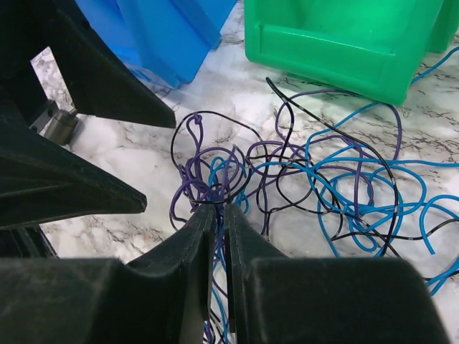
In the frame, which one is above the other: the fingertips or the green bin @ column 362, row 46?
the green bin @ column 362, row 46
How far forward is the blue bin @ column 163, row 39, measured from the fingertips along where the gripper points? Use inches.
6.4 inches
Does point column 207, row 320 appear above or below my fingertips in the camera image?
below
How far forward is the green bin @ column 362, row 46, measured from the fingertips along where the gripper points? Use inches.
3.0 inches
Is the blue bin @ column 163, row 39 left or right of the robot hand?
left
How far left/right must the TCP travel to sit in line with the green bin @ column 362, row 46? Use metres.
0.082 metres right
